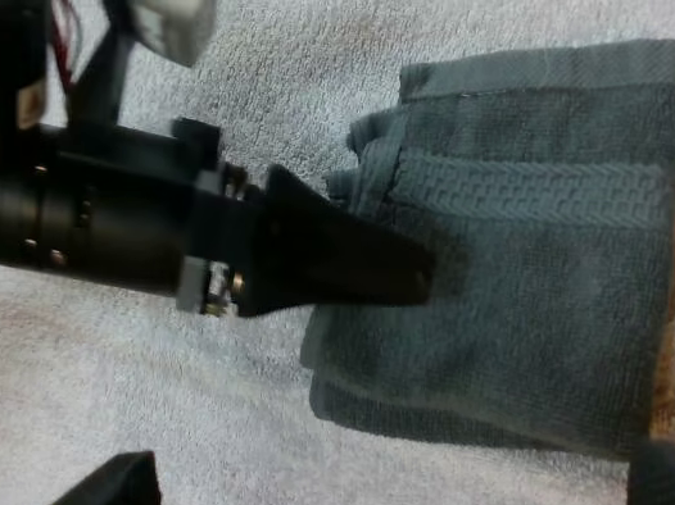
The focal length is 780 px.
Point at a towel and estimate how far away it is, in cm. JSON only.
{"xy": [533, 256], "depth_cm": 31.7}
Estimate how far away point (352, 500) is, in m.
0.371
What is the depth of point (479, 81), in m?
0.362
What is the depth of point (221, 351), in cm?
41.5
